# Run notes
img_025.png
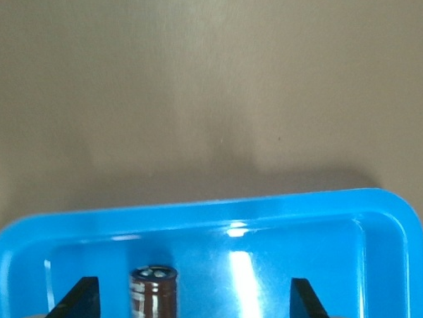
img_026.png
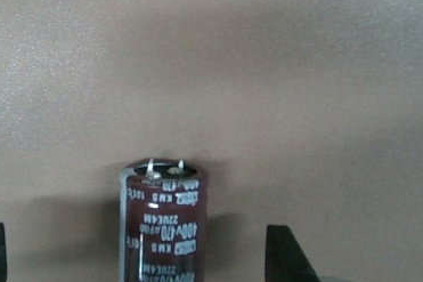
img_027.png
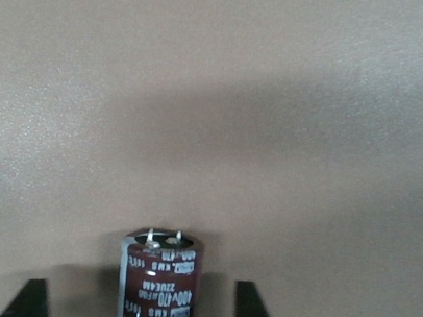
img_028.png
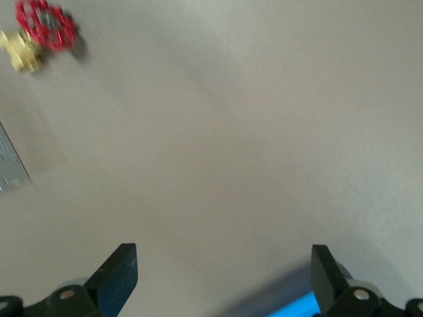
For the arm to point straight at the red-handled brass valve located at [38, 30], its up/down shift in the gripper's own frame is 15.9 centimetres up.
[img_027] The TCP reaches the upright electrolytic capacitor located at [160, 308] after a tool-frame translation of 0.8 centimetres right, 1.4 centimetres up and 2.8 centimetres back.
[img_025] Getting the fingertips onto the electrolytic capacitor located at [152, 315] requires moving 2.6 centimetres left, 2.4 centimetres down and 2.4 centimetres forward.
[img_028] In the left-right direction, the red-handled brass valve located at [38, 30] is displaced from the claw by 17.5 centimetres left.
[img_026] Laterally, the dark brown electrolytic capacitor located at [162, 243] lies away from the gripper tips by 1.0 centimetres right.
